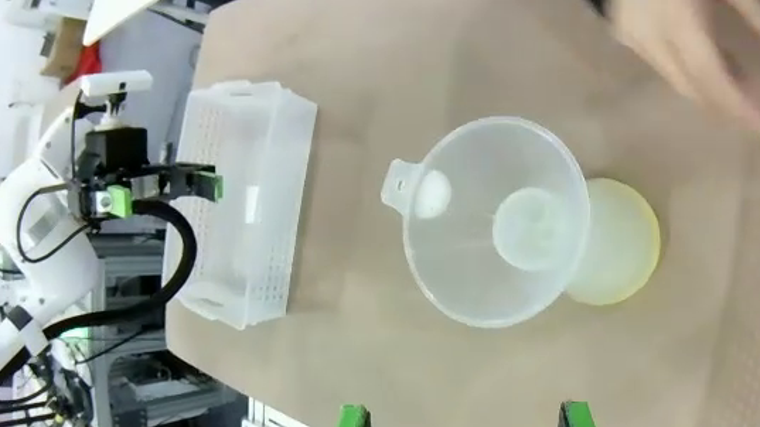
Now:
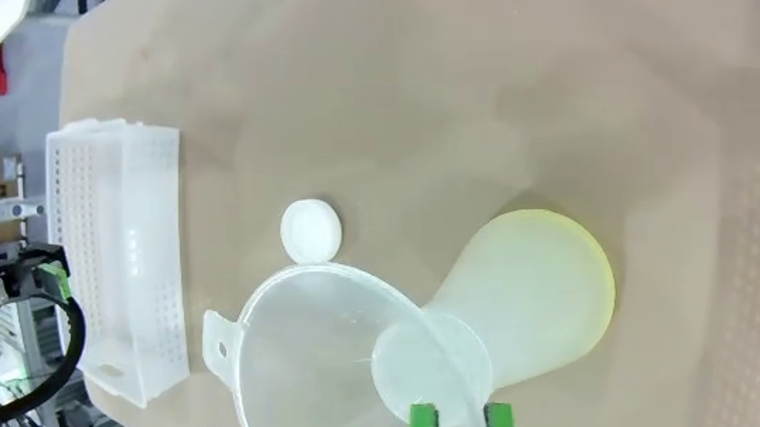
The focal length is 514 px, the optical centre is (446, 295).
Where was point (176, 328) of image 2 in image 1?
[282, 274]
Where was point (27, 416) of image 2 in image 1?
[78, 374]
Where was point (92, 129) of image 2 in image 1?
[238, 91]
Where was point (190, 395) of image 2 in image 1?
[279, 336]
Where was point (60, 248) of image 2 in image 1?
[211, 166]
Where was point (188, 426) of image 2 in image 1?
[270, 364]
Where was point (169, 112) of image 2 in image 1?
[308, 91]
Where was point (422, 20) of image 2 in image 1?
[532, 41]
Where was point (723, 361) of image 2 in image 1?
[742, 310]
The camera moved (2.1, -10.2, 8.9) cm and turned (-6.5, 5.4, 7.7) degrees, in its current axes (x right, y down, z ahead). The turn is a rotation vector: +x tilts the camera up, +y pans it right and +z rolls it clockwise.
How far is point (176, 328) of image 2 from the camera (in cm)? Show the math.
Match in image 1: (282, 274)
Lens distortion: too large to triangulate
Depth by eye ≈ 49.0 cm
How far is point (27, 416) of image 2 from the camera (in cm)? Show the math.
Match in image 1: (78, 374)
Lens distortion: too large to triangulate
Depth by eye ≈ 127.0 cm
